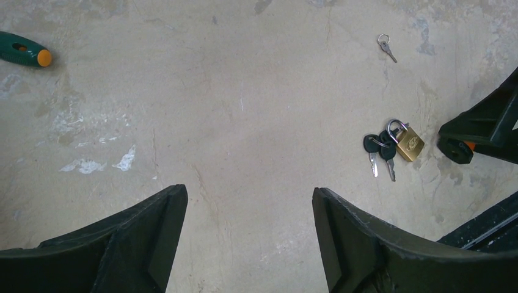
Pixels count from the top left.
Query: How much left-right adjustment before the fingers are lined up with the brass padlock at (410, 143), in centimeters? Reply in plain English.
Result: The arm's lateral step to align the jaws with the brass padlock at (410, 143) is 20.2 centimeters to the right.
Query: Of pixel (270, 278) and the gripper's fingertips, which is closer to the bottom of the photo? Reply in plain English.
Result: Pixel (270, 278) is closer to the bottom edge than the gripper's fingertips.
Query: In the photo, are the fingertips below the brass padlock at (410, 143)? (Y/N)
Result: Y.
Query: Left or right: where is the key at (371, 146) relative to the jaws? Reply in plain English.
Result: With respect to the fingers, the key at (371, 146) is located on the right.
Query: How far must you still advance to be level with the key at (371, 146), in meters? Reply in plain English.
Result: The approach-axis offset between the TCP and the key at (371, 146) is 0.145 meters.
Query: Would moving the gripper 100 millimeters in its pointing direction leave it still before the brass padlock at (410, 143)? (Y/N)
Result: Y
